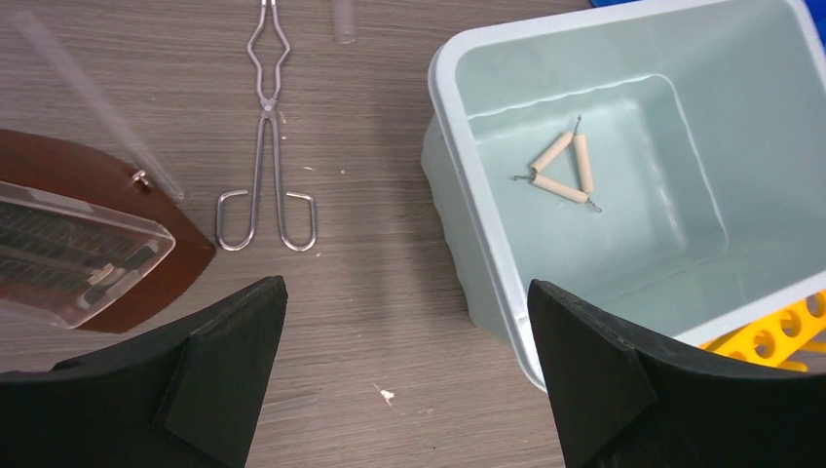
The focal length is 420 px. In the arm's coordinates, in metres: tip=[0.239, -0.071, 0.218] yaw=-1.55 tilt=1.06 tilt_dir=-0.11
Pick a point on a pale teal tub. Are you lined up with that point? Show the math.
Pale teal tub: at (690, 78)
Spot straight below the gripper: (354, 299)
Gap right in the picture ≈ 0.289 m
Gap up in the picture ≈ 0.193 m
Picture right, in the arm's axes = (cos(yaw), sin(yaw)) = (cos(-1.55), sin(-1.55)) = (0.021, -1.000)
Picture up, in the arm's axes = (-sin(yaw), cos(yaw)) = (1.000, 0.021)
Move = gap right × picture right + gap up × picture up = 0.289 × (0.021, -1.000) + 0.193 × (1.000, 0.021) = (0.199, -0.285) m
Goal = tip + move = (0.239, -0.071) + (0.199, -0.285) = (0.438, -0.356) m
Distance to move = √(0.199² + (-0.285)²) = 0.348 m
Lined up (within 0.02 m)? 0.348 ≥ 0.02, so no
